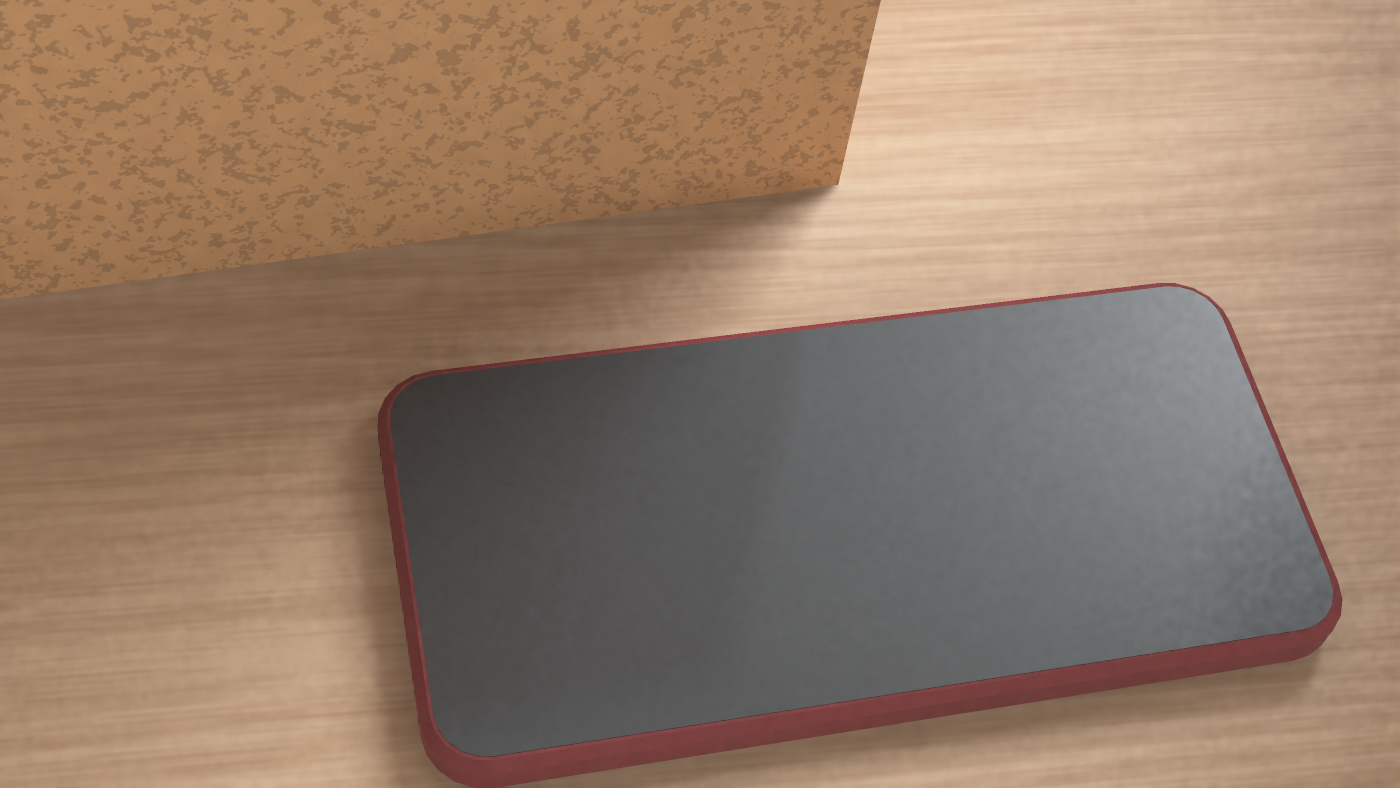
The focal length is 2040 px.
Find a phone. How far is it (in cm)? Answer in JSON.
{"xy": [838, 529], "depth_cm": 30.9}
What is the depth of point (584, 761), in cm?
28.8
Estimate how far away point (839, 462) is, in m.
0.32
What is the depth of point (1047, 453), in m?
0.32
